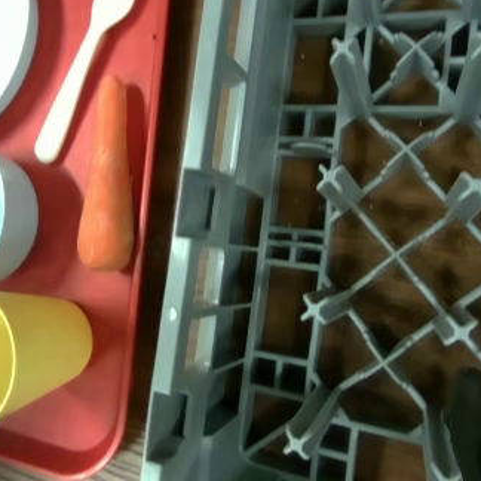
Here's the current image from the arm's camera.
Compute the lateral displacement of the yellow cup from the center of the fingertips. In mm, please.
Left 107 millimeters.

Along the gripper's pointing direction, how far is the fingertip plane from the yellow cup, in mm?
Around 133 millimeters.

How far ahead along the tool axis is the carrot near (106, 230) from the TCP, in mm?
Around 192 millimeters.

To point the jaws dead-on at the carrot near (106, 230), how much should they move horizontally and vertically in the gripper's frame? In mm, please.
Left 70 millimeters / down 62 millimeters.

